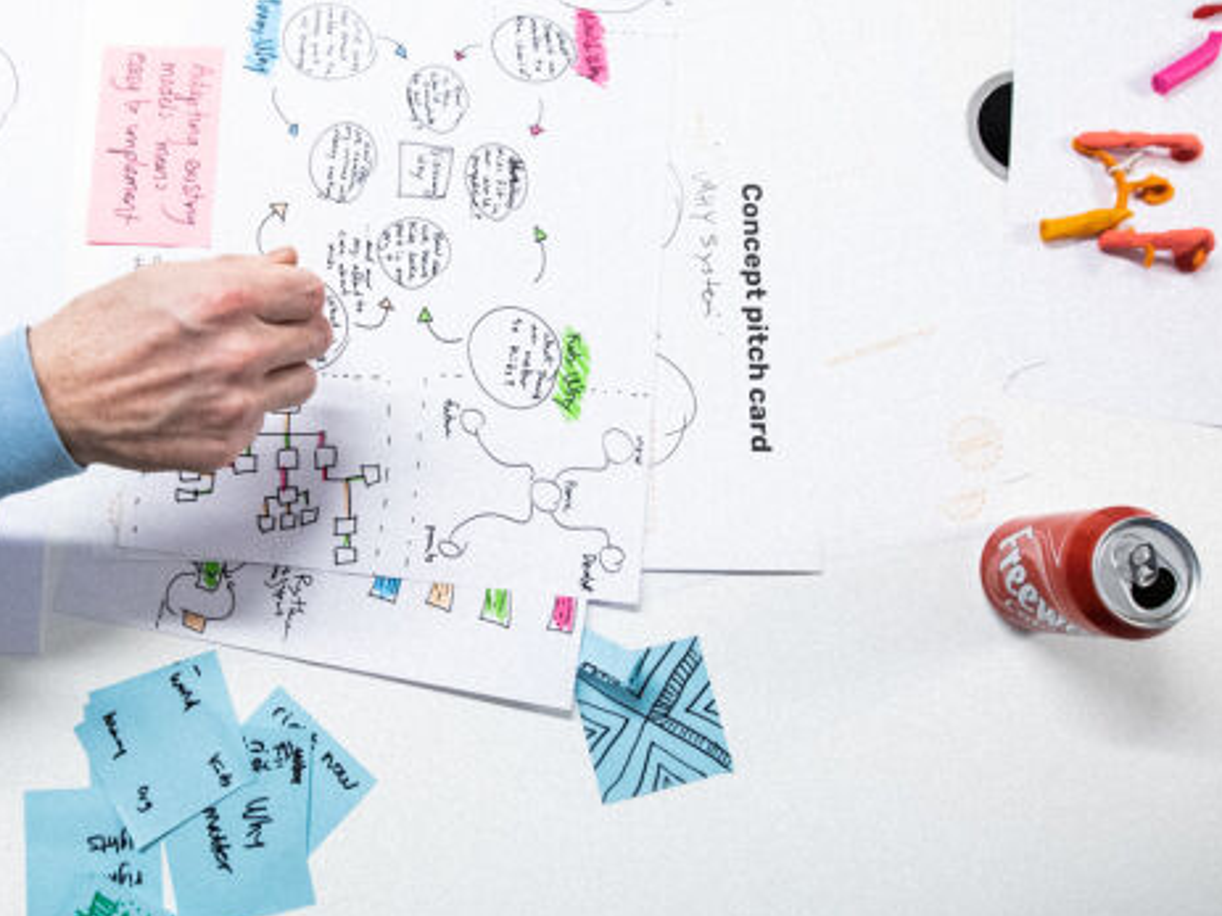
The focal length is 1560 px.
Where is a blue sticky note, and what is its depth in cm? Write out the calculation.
Location: (164, 745)
Endpoints: (130, 838), (204, 653)
Span in pixels = √((204 − 130)² + (838 − 653)²) = 199 px
True span ≈ 10.3 cm
Depth = focal length × true span / span in pixels = 1560 × 10.3 / 199 = 80.7 cm
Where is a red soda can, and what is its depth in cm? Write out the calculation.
Location: (1091, 574)
Endpoints: (983, 568), (1196, 576)
Span in pixels = √((1196 − 983)² + (576 − 568)²) = 213 px
True span ≈ 10.2 cm
Depth = focal length × true span / span in pixels = 1560 × 10.2 / 213 = 74.7 cm
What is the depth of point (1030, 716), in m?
0.811
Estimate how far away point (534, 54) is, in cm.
87.7
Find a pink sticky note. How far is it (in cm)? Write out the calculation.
Location: (157, 146)
Endpoints: (149, 244), (164, 48)
Span in pixels = √((164 − 149)² + (244 − 48)²) = 197 px
True span ≈ 10.8 cm
Depth = focal length × true span / span in pixels = 1560 × 10.8 / 197 = 85.5 cm
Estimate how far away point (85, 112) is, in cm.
86.9
